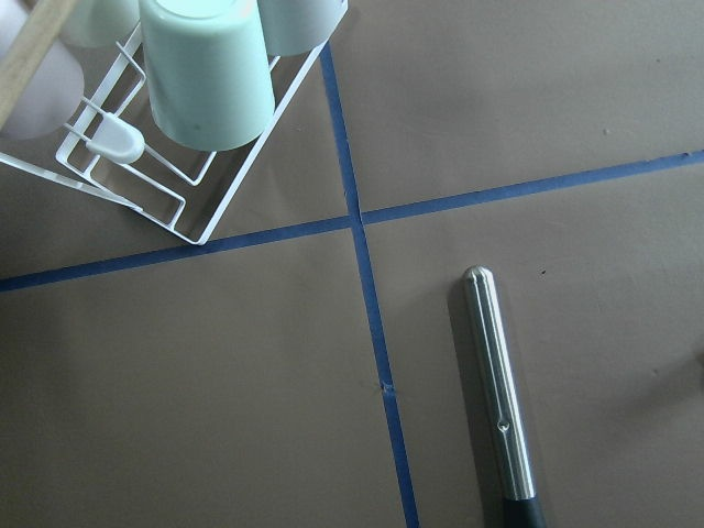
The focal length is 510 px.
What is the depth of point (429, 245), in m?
0.401
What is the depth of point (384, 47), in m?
0.406
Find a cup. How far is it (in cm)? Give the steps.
Location: (209, 79)
Opposite edges: (148, 78), (267, 66)
Size in pixels = sqrt((267 - 148)^2 + (78 - 66)^2) = 120 px
Physical size: about 6.5 cm
Distance from the camera = focal length * physical size / size in pixels = 510 * 6.5 / 120 = 27.6 cm
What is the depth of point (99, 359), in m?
0.400
